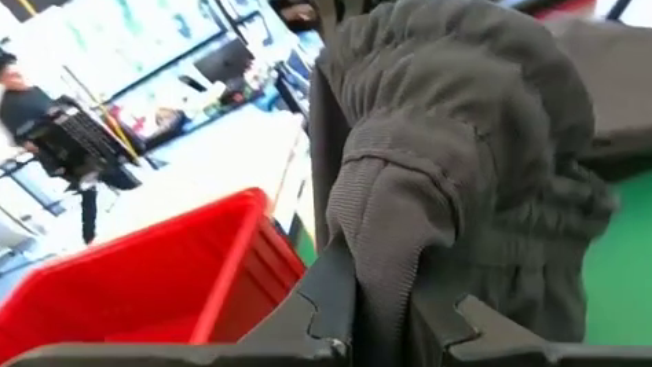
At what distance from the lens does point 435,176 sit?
0.317 feet

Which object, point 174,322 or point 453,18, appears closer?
point 453,18

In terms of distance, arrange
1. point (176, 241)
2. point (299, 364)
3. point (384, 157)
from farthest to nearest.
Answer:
point (176, 241)
point (384, 157)
point (299, 364)

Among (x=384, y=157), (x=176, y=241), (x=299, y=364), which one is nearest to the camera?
(x=299, y=364)

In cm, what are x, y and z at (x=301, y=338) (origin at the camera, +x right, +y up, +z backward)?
(-0.3, -2.1, -5.9)

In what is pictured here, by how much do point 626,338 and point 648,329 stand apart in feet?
0.07

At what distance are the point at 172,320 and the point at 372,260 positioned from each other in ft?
2.37

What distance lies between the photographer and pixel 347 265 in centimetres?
8.5

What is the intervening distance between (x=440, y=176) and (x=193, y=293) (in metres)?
0.67

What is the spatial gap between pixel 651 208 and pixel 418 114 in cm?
56.7

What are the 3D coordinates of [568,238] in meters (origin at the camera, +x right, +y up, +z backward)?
(0.075, -0.017, -0.136)

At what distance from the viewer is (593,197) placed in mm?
138

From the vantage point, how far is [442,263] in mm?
87

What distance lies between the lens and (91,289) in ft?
2.31

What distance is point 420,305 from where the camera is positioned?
0.07 m

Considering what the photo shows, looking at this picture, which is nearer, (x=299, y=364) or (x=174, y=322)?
(x=299, y=364)

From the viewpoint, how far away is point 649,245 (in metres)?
0.50

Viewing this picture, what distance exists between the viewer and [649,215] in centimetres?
53.0

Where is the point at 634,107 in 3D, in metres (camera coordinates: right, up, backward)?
(0.342, 0.084, -0.486)

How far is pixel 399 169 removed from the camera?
9.7cm

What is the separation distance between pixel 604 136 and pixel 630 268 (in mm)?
151

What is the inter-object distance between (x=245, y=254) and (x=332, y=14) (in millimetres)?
262

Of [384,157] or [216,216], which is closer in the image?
[384,157]
